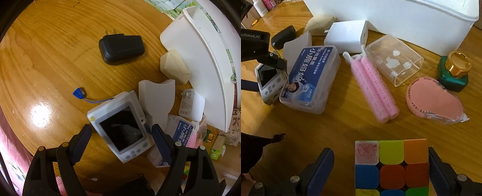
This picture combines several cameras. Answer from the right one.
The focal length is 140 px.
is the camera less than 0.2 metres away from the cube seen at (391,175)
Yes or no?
Yes.

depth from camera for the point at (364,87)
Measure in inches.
6.2 inches.

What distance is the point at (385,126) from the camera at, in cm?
15.6 centimetres.

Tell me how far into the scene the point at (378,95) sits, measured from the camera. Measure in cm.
15.0 centimetres.

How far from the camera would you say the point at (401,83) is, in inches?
6.8 inches.

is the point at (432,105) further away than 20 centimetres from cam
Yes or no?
No.

